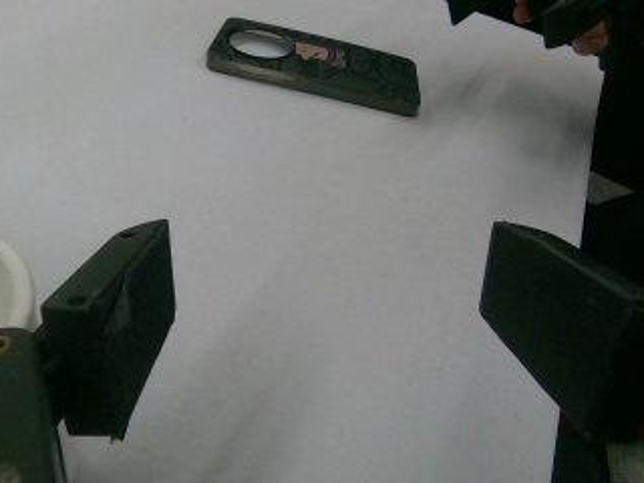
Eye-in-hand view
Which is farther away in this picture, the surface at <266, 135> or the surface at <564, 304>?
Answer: The surface at <266, 135> is further.
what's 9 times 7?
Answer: 63
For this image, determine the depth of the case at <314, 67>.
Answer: Approximately 33.3 centimeters.
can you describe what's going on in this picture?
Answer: a gripper with two dark jaws is held open over a pale table, with a dark phone case lying further back. part of a white rounded object shows at the left edge, and some fingers holding something black are visible at the top right.
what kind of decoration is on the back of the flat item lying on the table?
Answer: it has a cartoon-like design with a pinkish figure on a dark background.
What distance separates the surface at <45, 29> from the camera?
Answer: 30.7 centimeters from the camera.
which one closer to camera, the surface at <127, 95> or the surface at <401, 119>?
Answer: the surface at <127, 95>
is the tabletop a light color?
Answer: yes, it's whitish
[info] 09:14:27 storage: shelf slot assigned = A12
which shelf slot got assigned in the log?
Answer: A12
